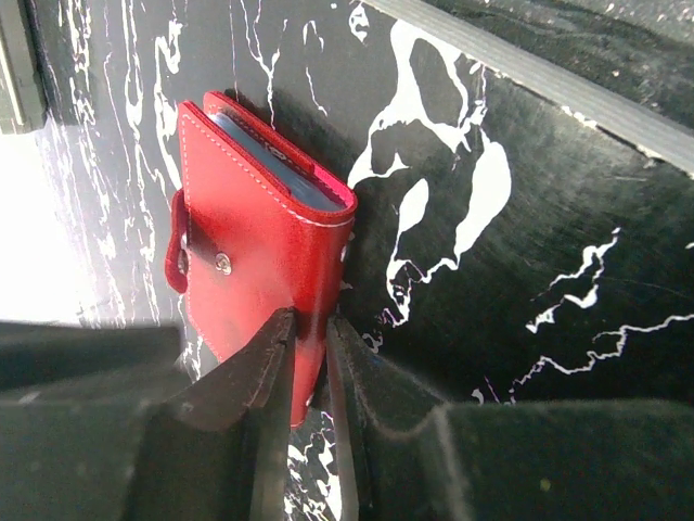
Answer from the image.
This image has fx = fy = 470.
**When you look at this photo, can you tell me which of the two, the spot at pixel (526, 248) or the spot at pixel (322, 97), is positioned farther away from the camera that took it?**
The spot at pixel (322, 97)

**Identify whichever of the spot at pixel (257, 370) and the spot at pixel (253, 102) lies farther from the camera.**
The spot at pixel (253, 102)

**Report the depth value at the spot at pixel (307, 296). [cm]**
Roughly 13.5 cm

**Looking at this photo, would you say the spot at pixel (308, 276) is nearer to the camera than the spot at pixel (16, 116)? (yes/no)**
Yes

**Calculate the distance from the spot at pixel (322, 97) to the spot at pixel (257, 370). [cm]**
Roughly 7.2 cm

